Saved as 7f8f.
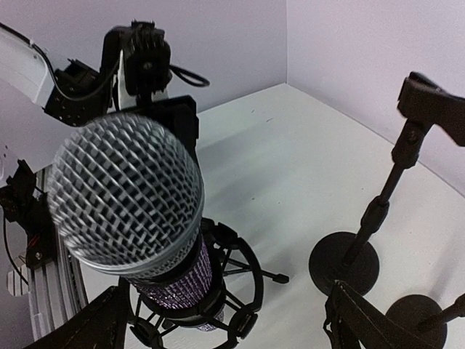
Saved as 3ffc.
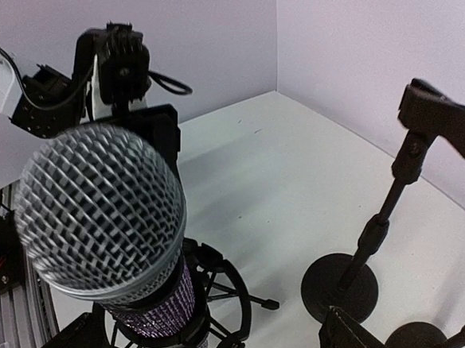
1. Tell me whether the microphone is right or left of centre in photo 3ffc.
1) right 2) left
2
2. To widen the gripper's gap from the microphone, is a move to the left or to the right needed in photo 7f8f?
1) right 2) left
1
